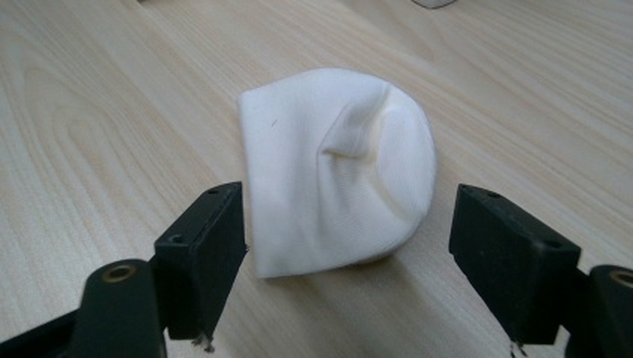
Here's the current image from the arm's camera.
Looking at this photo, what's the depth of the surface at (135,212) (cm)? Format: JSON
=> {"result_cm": 13.7}
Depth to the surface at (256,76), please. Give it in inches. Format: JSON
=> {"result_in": 6.8}
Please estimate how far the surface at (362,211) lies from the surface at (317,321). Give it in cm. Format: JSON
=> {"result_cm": 4.3}
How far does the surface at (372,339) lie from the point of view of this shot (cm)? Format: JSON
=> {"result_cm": 11.5}
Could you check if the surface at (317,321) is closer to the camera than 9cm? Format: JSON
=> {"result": false}
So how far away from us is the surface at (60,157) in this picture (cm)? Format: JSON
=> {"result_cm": 15.0}
